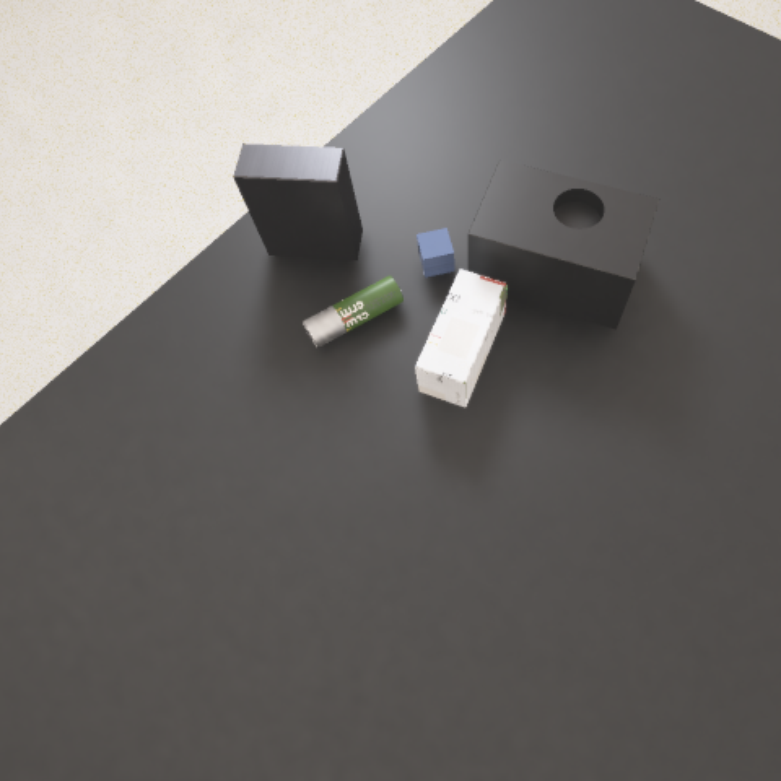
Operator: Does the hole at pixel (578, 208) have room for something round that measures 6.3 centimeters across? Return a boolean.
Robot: false
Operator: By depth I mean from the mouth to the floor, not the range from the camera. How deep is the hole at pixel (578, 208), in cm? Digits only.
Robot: 1.3
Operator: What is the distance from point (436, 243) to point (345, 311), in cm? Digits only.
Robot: 8.3
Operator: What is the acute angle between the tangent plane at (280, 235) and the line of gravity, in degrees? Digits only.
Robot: 0
